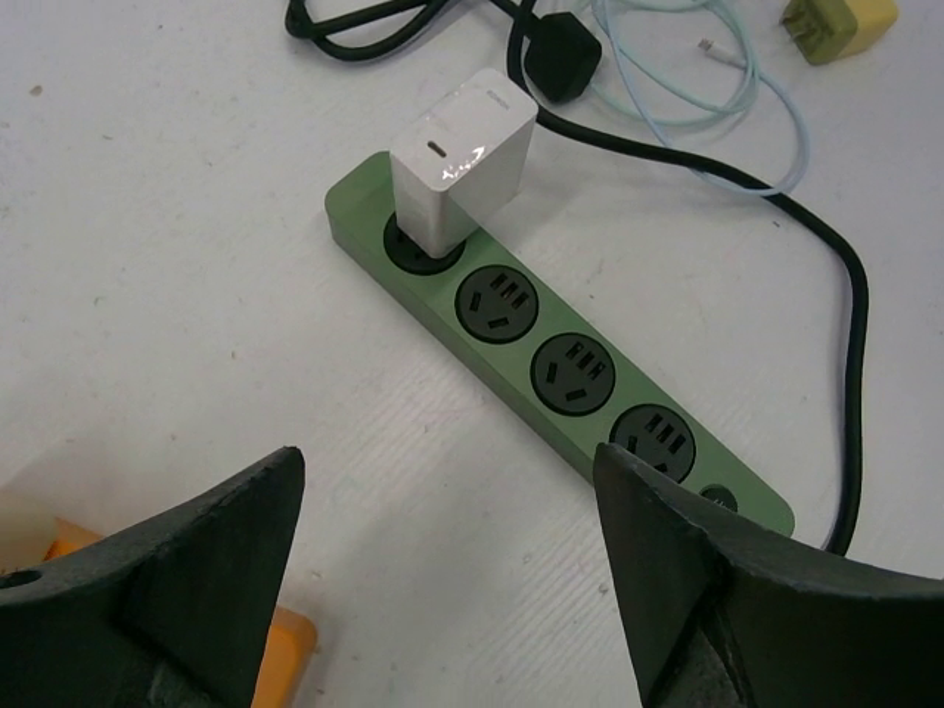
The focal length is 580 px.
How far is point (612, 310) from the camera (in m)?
0.286
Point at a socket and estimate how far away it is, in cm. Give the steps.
Location: (359, 202)
Edge pixels: (515, 411), (592, 326)
Size in the image = sqrt((592 - 515)**2 + (411 - 326)**2) = 115 px
True size ~ 5.1 cm
Distance = focal length * true size / size in the image = 580 * 5.1 / 115 = 25.7 cm
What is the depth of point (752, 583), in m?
0.067
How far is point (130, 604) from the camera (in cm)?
7.1
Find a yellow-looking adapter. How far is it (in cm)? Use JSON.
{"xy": [831, 30], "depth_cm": 32.1}
